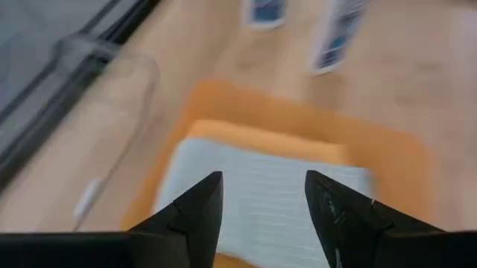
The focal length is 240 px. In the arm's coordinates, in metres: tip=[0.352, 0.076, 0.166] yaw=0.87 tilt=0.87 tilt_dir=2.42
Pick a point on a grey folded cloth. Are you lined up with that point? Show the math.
Grey folded cloth: at (260, 194)
Where the gripper would land, going straight down: (249, 222)
Offset right in the image ≈ 0.010 m
Offset up in the image ≈ 0.024 m
Image right, in the arm's axes = (cos(yaw), sin(yaw)) = (cos(0.87), sin(0.87)) = (0.645, 0.764)
Image up, in the arm's axes = (-sin(yaw), cos(yaw)) = (-0.764, 0.645)
Move = offset right × image right + offset up × image up = 0.010 × (0.645, 0.764) + 0.024 × (-0.764, 0.645) = (-0.012, 0.023) m
Target = tip + move = (0.352, 0.076) + (-0.012, 0.023) = (0.340, 0.099) m
Length of the move = √((-0.012)² + 0.023²) = 0.026 m
Lined up (within 0.02 m)? 0.026 ≥ 0.02, so no
